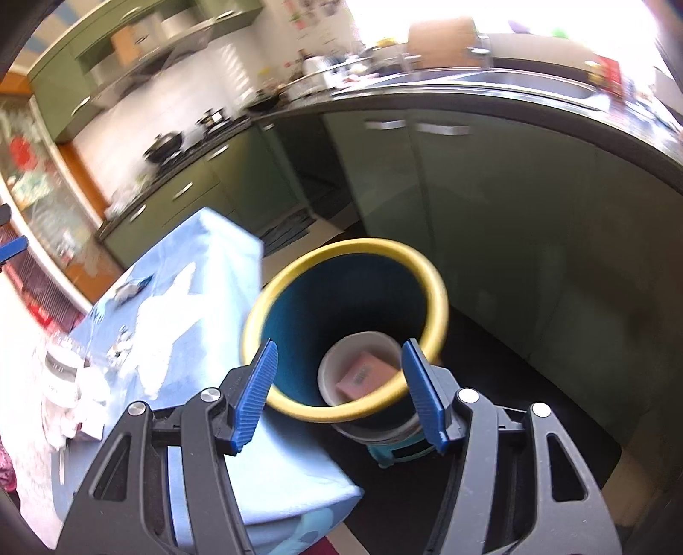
Measured from the camera, the farther of the spot at pixel <416, 362> and the spot at pixel <496, 196> is the spot at pixel <496, 196>.
Measured from the camera, the farther of the spot at pixel <165, 354> and the spot at pixel <215, 379> is the spot at pixel <165, 354>.
Measured from the camera, the farther of the spot at pixel <491, 175> and the spot at pixel <411, 276> is the spot at pixel <491, 175>.
The spot at pixel <127, 294> has a depth from the camera of 40.1 centimeters.
